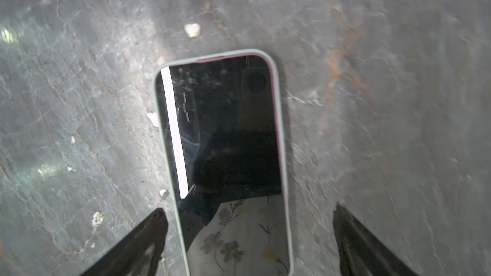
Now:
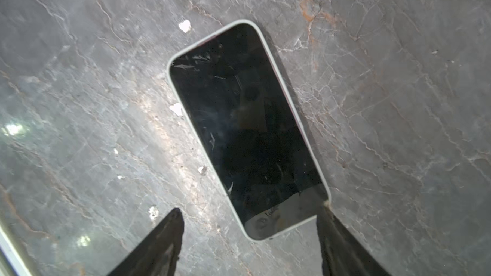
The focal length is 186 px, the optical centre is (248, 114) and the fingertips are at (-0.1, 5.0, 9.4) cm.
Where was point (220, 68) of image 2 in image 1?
[215, 96]
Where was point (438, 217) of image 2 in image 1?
out of view
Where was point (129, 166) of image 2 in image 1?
[84, 161]
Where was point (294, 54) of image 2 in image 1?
[304, 107]
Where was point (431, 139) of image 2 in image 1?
[416, 246]
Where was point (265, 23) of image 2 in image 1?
[285, 61]
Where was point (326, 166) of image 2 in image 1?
[298, 235]
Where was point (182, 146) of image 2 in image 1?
[149, 160]
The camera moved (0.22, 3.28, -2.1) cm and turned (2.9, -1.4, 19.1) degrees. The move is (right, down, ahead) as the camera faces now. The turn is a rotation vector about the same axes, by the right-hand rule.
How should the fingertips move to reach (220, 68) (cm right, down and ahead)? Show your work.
In image 1: (215, 96)
Lens distortion: small
With the camera's turn undone = (215, 96) rotated by (-2.9, 1.4, -19.1) degrees = (217, 116)
Disparity in y = 116 - 68 = 48 px
Pixels from centre = 116 - 114 = 2 px
Depth = (focal length * move down - pixels from centre * move ahead) / disparity = (186 * 3.28 - 2 * (-2.1)) / 48 = (610.08 - (-4.2)) / 48 = 614.28 / 48 = 12.8 cm
Right of the camera: about -2.0 cm
Down from the camera: about -3.0 cm
From the fingertips = (right, down, depth) - fingertips = (-2.0, -3.0, 12.8) - (-0.1, 5.0, 9.4) = (-1.9, -8.0, 3.4) cm
Between the fingers? no
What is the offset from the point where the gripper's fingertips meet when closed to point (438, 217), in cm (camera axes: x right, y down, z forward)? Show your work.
In image 1: out of view, so can't triangulate
Estimated depth: about 15.5 cm
Right of the camera: about 15.9 cm
Down from the camera: about 8.2 cm
From the fingertips = (right, down, depth) - fingertips = (15.9, 8.2, 15.5) - (-0.1, 5.0, 9.4) = (16.0, 3.2, 6.1) cm
Between the fingers? no
